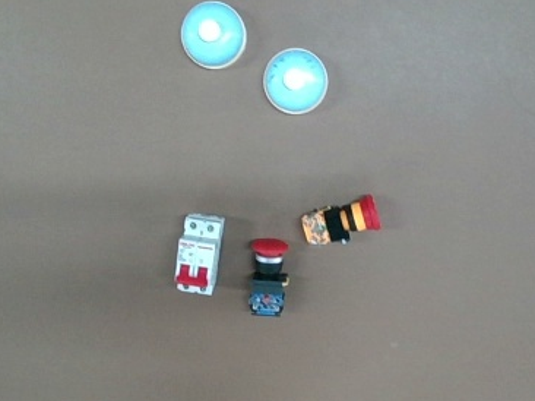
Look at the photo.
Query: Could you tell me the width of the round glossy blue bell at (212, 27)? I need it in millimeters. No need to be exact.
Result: 61 millimetres
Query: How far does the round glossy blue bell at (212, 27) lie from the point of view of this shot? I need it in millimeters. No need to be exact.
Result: 527 millimetres
